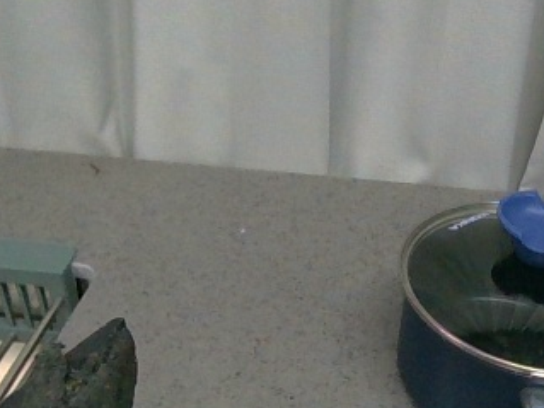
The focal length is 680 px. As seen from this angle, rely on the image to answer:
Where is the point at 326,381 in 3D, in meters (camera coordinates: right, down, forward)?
(0.038, 0.123, 0.469)

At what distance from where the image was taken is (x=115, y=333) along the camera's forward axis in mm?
96

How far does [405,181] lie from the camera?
2.319 ft

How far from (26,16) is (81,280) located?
260 mm

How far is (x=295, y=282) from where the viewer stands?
564mm

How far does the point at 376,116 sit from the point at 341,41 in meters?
0.083

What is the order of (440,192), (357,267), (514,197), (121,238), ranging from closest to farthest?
(514,197) → (357,267) → (121,238) → (440,192)

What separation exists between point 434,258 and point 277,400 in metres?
0.142

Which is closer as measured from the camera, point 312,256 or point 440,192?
point 312,256

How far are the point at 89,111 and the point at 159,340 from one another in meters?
0.309

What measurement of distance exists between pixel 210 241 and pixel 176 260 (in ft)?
0.126

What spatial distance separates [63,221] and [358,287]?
0.925 ft

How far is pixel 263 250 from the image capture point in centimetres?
60.6

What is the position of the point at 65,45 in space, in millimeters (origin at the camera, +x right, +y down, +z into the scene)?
(-197, -153, 686)

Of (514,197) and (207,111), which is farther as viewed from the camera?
(207,111)

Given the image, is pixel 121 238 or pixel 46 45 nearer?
pixel 121 238

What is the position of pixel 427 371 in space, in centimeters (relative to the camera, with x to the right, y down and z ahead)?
(9.6, 10.3, 41.1)

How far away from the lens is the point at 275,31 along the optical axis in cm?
63.5

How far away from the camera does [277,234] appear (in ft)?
2.046

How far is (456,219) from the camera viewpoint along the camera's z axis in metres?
0.477

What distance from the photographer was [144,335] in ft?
1.692

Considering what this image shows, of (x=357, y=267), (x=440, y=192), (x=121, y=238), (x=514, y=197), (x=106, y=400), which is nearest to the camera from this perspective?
(x=106, y=400)

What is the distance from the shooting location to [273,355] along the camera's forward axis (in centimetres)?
49.2
